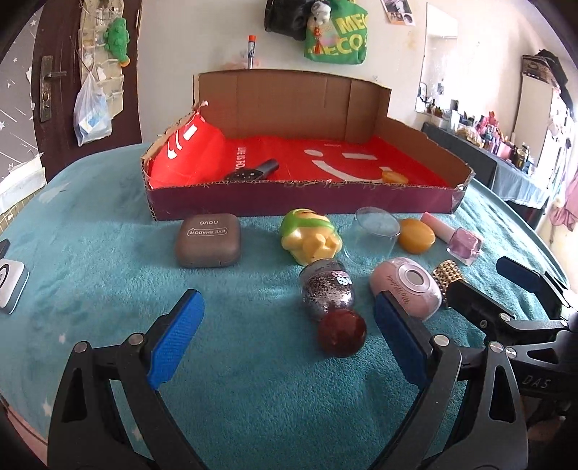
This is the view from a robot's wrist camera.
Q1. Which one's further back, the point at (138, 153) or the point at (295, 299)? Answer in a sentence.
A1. The point at (138, 153) is more distant.

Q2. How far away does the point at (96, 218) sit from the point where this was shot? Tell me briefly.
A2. Somewhere near 18.1 centimeters.

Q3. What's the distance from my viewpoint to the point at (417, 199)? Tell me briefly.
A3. 20.9 centimeters from the camera.

